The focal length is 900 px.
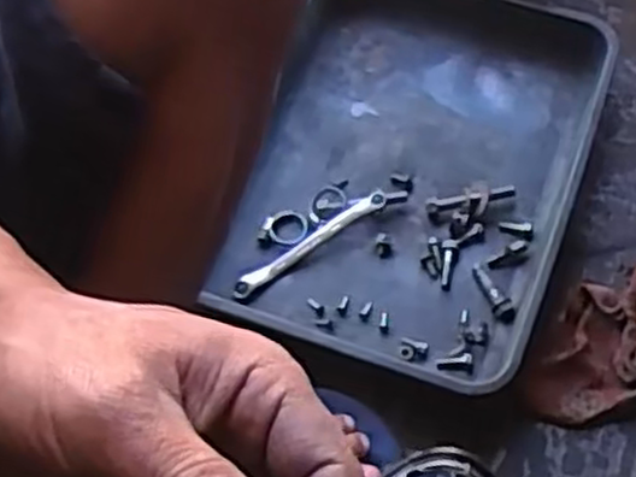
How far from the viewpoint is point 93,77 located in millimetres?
364

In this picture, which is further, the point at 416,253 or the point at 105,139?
the point at 416,253

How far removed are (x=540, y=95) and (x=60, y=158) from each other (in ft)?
1.60

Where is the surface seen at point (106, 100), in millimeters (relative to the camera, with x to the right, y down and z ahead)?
(-81, -53, 368)

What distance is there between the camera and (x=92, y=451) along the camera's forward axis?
0.23m

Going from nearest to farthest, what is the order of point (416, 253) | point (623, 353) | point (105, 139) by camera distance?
1. point (105, 139)
2. point (623, 353)
3. point (416, 253)

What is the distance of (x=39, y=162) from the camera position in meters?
0.40

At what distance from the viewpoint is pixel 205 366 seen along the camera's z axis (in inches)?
9.99

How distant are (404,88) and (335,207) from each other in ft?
0.44

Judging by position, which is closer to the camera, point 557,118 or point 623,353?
point 623,353

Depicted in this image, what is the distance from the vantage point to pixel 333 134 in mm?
769

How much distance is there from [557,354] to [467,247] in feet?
0.37

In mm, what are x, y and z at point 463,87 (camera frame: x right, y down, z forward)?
(126, -130, 778)

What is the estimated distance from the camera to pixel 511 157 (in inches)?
29.32

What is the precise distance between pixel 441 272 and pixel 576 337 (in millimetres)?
116

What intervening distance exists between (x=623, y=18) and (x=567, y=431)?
391 millimetres

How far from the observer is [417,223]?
28.65 inches

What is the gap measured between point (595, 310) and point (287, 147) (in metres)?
0.29

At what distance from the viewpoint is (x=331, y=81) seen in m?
0.80

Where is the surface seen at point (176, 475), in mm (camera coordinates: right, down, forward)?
(-35, 60, 227)

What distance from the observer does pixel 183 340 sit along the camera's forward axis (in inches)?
10.11

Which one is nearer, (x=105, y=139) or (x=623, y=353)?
(x=105, y=139)

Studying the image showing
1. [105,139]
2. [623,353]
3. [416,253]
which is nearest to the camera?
[105,139]
